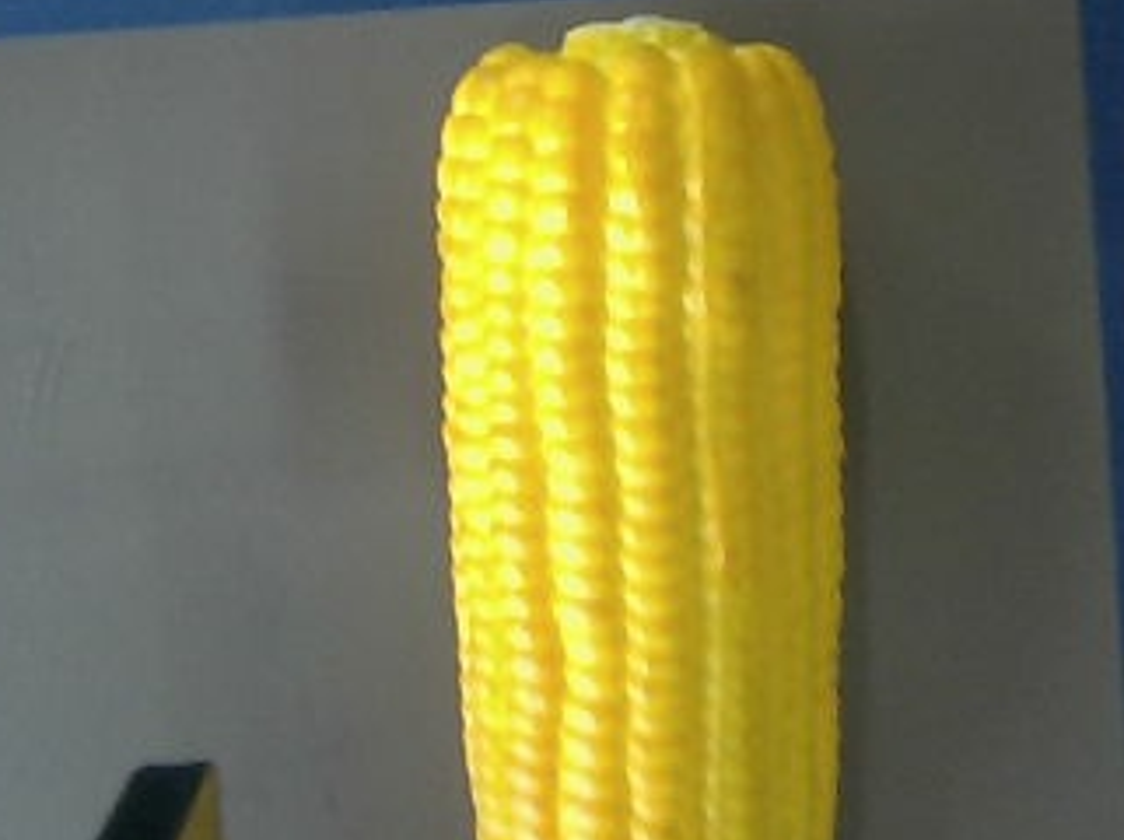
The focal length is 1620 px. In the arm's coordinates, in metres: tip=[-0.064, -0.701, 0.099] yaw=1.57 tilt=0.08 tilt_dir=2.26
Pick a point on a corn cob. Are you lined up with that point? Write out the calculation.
Corn cob: pixel (639, 558)
Going straight down, the gripper lands at: (661, 669)
Gap right in the image: about -0.003 m
Gap up in the image: about 0.014 m
Image right, in the arm's axes = (cos(yaw), sin(yaw)) = (cos(1.57), sin(1.57)) = (0.001, 1.000)
Image up, in the arm's axes = (-sin(yaw), cos(yaw)) = (-1.000, 0.001)
Move = gap right * image right + gap up * image up = -0.003 * (0.001, 1.000) + 0.014 * (-1.000, 0.001) = (-0.014, -0.003) m
Target = tip + move = (-0.064, -0.701) + (-0.014, -0.003) = (-0.078, -0.704) m
Distance to move = sqrt((-0.014)^2 + (-0.003)^2) = 0.014 m
Lined up (within 0.02 m)? 0.014 < 0.02, so yes
